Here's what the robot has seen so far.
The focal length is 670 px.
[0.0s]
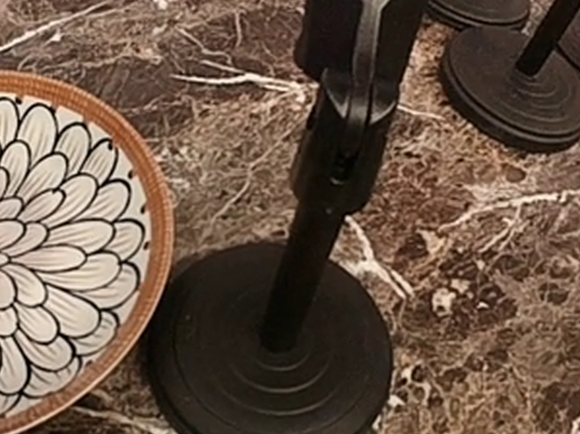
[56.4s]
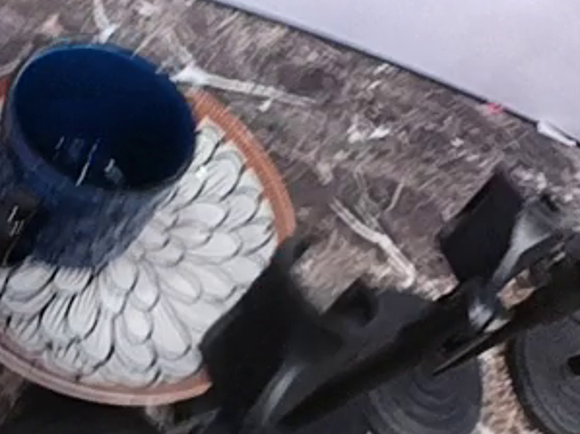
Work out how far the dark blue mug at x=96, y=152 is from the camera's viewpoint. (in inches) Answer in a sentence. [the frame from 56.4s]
The range from the camera to the dark blue mug at x=96, y=152 is 13.5 inches.
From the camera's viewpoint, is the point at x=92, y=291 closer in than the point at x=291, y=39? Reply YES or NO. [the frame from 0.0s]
YES
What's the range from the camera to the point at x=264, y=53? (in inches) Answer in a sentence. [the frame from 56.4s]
The distance between the camera and the point at x=264, y=53 comes out to 20.1 inches.
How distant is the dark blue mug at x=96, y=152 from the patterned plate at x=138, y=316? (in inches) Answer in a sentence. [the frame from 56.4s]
The distance of the patterned plate at x=138, y=316 from the dark blue mug at x=96, y=152 is about 3.5 inches.
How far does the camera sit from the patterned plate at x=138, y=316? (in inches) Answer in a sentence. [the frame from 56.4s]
Along the camera's viewing axis, the patterned plate at x=138, y=316 is 13.2 inches out.
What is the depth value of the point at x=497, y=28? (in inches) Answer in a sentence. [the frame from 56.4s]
The camera sees the point at x=497, y=28 at a depth of 23.7 inches.
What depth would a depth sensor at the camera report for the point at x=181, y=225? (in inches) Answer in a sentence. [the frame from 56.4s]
From where the picture was taken, the point at x=181, y=225 is about 14.9 inches away.
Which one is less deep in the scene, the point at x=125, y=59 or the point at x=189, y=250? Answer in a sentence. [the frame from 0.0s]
In the depth comparison of the point at x=125, y=59 and the point at x=189, y=250, the closer one is the point at x=189, y=250.
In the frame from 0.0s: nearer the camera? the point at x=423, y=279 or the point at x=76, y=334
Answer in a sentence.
Between the point at x=76, y=334 and the point at x=423, y=279, the nearer to the camera turns out to be the point at x=76, y=334.
